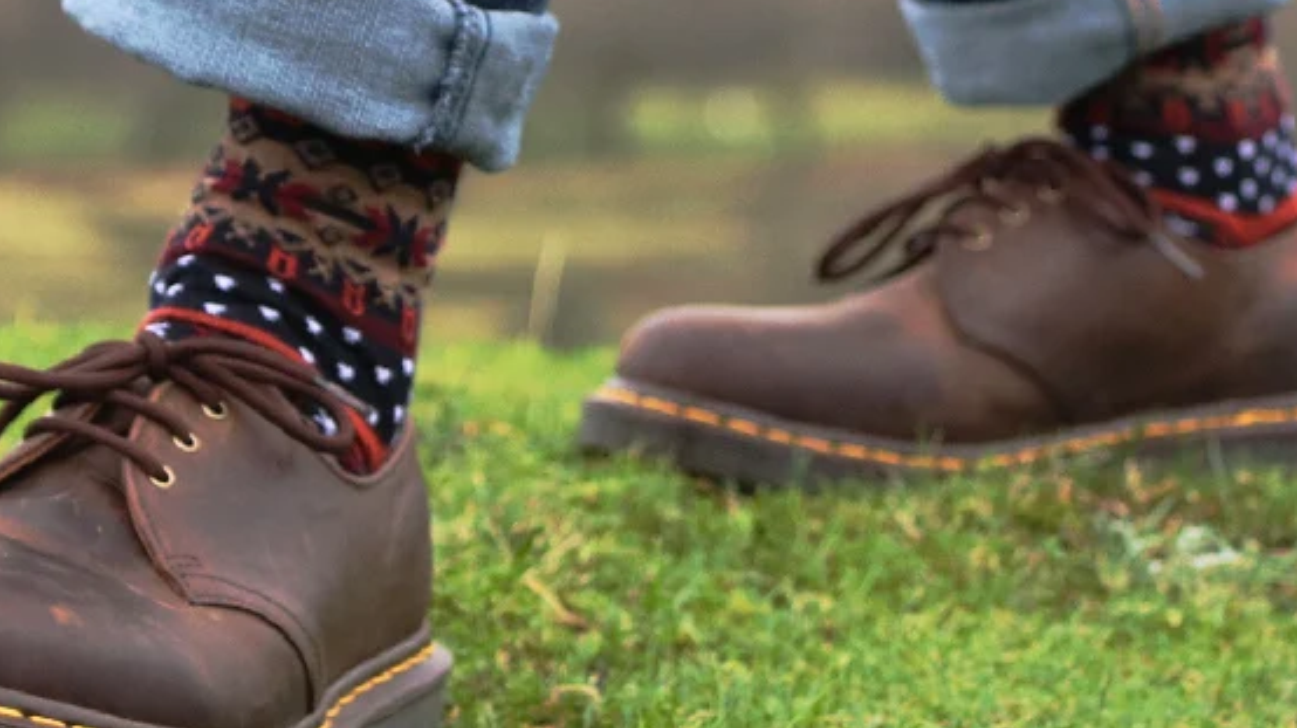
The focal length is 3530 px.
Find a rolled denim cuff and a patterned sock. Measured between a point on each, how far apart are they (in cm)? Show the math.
Rolled denim cuff: at (310, 31), depth ≈ 107.7 cm
Patterned sock: at (314, 253), depth ≈ 112.4 cm
Difference across the image ≈ 6.9 cm
Depth difference = 112.4 - 107.7 = 4.7 cm
Straight-line distance = sqrt(difference across the image^2 + depth difference^2) = sqrt(6.9^2 + 4.7^2) = 8.3 cm
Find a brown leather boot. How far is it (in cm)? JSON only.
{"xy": [1010, 342], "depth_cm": 139.4}
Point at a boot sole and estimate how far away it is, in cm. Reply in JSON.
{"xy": [890, 459], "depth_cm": 138.3}
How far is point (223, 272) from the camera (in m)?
1.126
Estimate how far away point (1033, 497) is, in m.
1.360
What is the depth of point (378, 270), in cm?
113.3
